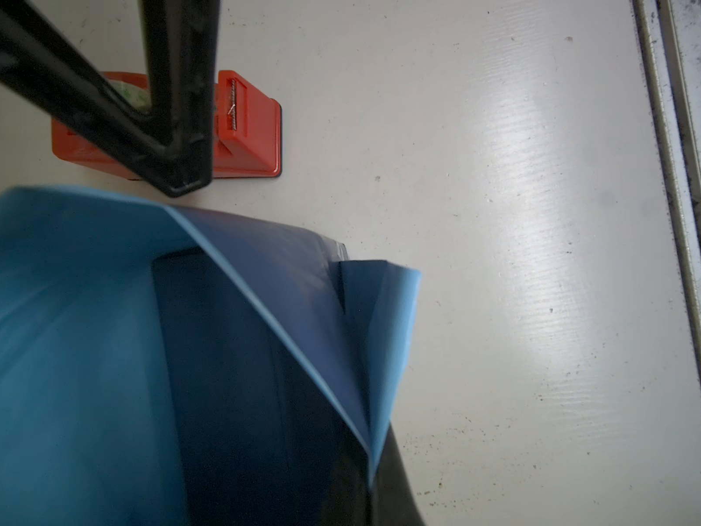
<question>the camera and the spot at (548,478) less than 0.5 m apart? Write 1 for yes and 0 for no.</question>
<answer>1</answer>
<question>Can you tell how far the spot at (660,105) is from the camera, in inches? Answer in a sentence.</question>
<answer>From the viewpoint of this photo, the spot at (660,105) is 8.5 in away.</answer>
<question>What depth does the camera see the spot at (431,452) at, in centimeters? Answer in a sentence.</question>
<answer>Along the camera's viewing axis, the spot at (431,452) is 25.2 cm out.</answer>
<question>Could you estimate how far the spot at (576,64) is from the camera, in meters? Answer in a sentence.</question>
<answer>From where the picture was taken, the spot at (576,64) is about 0.224 m away.</answer>
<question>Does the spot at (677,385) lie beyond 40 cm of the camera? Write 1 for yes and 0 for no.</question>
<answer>0</answer>
